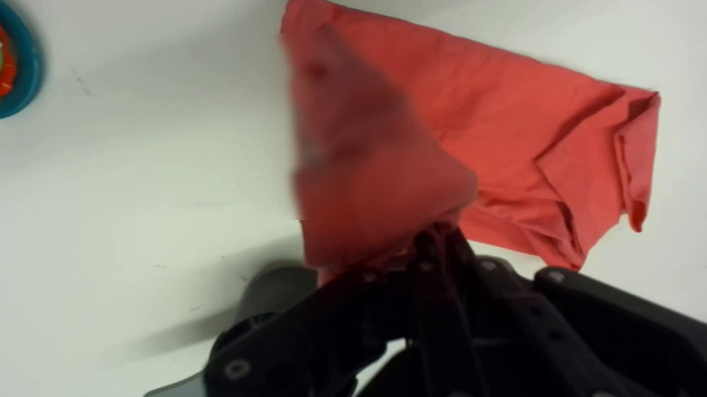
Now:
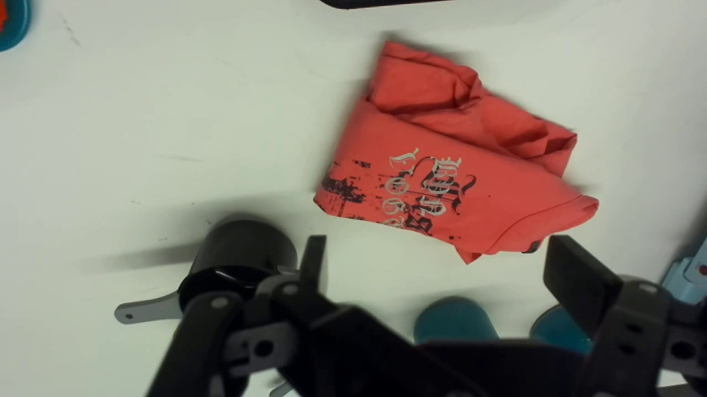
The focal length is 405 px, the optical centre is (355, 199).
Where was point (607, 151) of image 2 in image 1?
[704, 108]
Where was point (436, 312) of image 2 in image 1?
hidden
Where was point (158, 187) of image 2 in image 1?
[182, 244]
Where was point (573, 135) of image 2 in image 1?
[654, 94]
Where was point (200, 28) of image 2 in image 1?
[206, 52]
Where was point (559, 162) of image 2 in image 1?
[648, 124]
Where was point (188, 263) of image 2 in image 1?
hidden
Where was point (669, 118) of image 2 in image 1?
out of view
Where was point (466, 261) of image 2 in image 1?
hidden
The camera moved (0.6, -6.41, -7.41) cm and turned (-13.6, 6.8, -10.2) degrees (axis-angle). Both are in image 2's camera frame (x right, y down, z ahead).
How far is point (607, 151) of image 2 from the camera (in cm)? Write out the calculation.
Match in image 1: (704, 108)
Lens distortion: small
Corrected for the turn = (704, 108) rotated by (13.6, -6.8, 10.2) degrees = (664, 74)
Parallax in y = 74 - 151 = -77 px
Pixels from centre = 74 - 199 = -125 px
Depth = (focal length * move down - pixels from centre * move ahead) / parallax = (405 * (-6.41) - (-125) * (-7.41)) / (-77) = (-2596.05 - 926.25) / (-77) = -3522.3 / (-77) = 45.7 cm
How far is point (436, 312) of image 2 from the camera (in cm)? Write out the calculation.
Match in image 1: hidden, so can't triangulate
Estimated depth ≈ 54.0 cm
